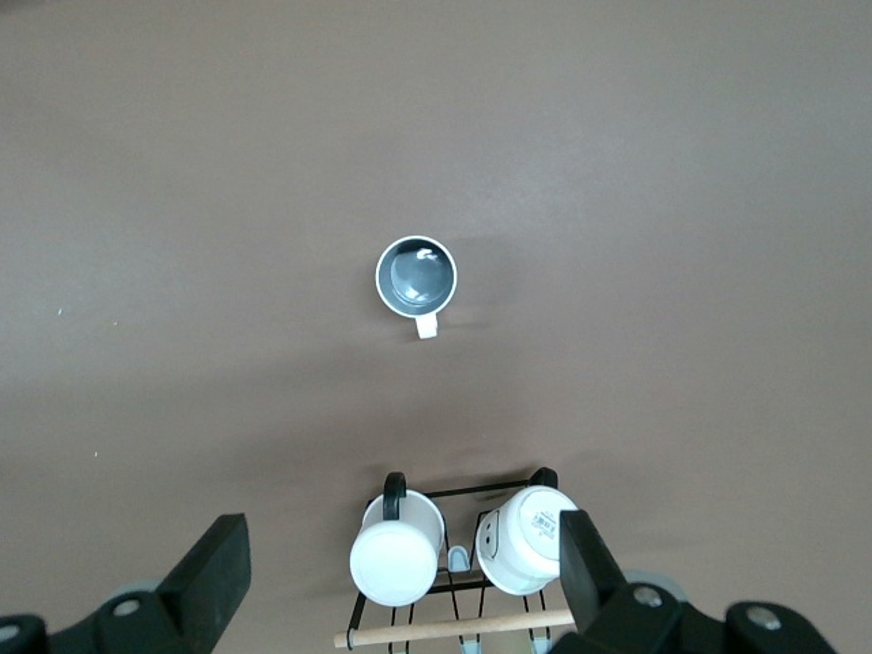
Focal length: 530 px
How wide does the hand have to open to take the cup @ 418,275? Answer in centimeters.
The breadth of the cup @ 418,275 is about 8.7 cm.
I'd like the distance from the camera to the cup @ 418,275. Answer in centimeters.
The cup @ 418,275 is at a depth of 59.0 cm.
